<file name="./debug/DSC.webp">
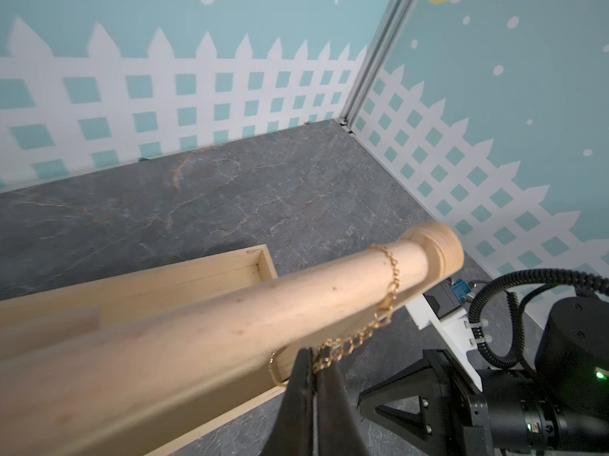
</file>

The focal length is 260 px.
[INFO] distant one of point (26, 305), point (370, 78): Point (370, 78)
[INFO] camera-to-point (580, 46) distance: 35.9 centimeters
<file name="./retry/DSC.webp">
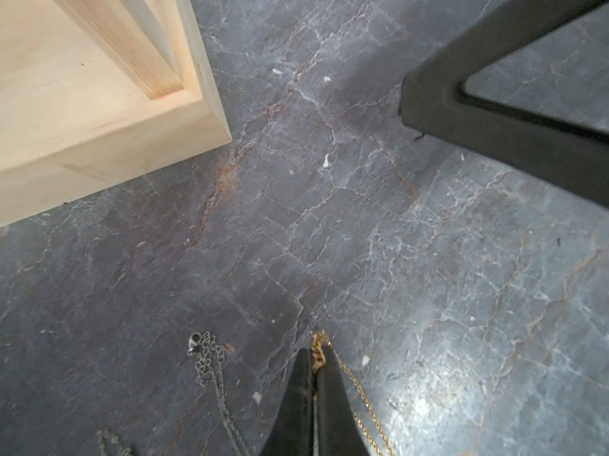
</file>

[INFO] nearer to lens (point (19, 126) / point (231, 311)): Point (231, 311)
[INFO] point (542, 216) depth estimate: 12.7 centimeters
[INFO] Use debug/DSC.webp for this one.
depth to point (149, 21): 29.6 centimeters
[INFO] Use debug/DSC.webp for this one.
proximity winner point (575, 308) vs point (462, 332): Point (575, 308)
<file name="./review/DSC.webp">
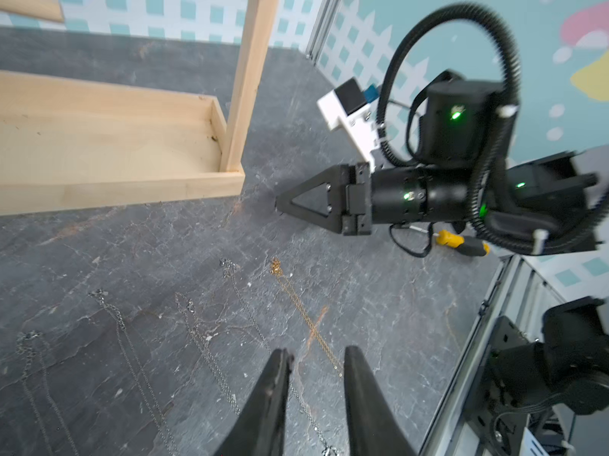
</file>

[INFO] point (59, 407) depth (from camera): 19.1 centimeters
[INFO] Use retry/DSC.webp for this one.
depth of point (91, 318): 13.1 centimeters
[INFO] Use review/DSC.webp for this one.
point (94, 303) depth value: 23.0 centimeters
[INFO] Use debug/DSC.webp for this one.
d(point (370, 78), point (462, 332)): 56.1 centimeters
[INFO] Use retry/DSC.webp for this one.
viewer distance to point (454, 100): 7.3 centimeters
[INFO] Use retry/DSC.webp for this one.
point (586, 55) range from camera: 13.9 centimeters
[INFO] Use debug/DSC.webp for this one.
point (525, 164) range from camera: 45.3 centimeters
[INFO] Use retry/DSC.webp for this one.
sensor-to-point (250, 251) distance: 13.2 centimeters
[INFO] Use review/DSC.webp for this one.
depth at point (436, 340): 34.9 centimeters
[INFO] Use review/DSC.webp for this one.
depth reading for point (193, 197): 31.9 centimeters
